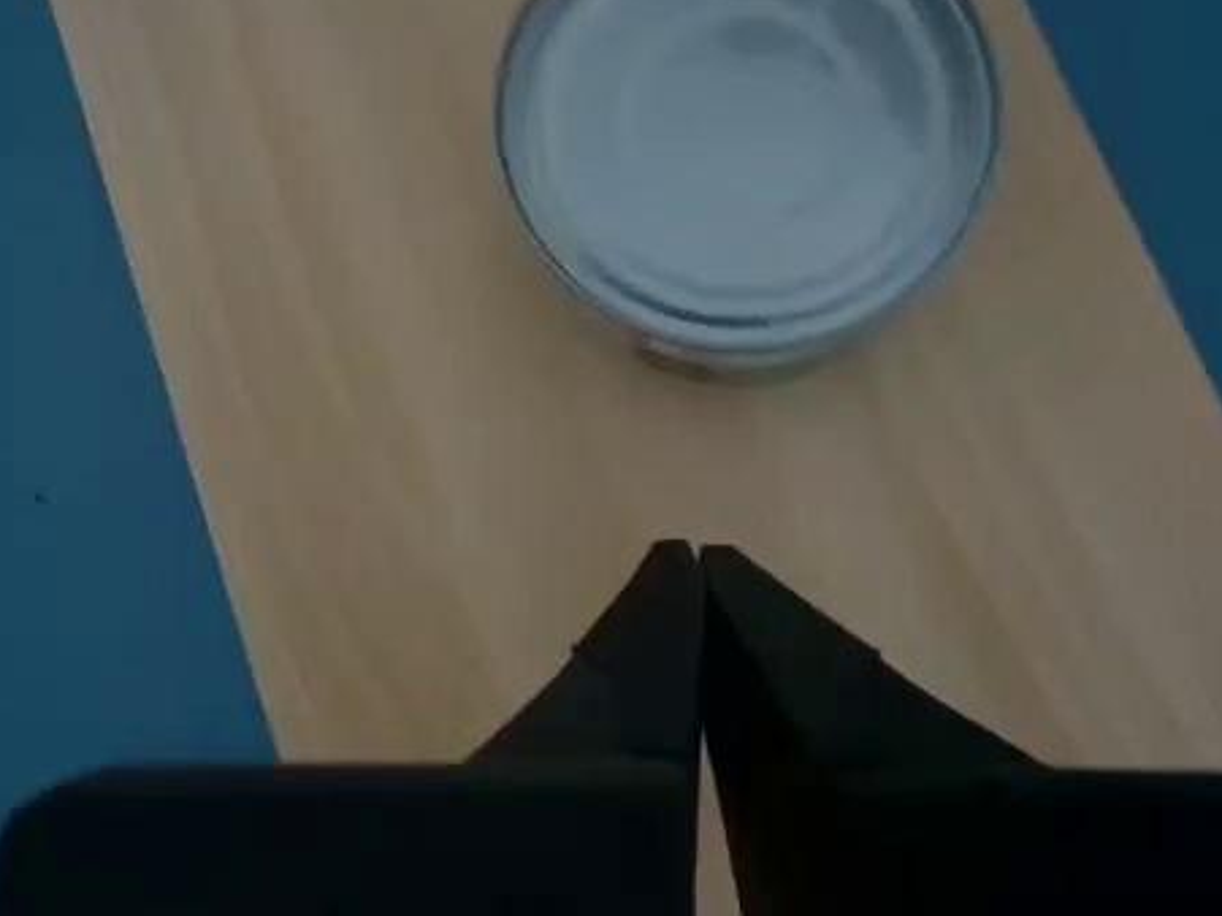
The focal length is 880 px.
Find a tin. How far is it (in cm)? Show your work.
Pixel: (743, 142)
Edges: (499, 155), (993, 155)
Size in the image = 993 − 499 = 494 px
True size ≈ 8.4 cm
Distance = focal length × true size / size in the image = 880 × 8.4 / 494 = 15.0 cm
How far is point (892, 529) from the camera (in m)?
0.172
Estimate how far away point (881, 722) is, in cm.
6.4
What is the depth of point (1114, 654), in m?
0.166
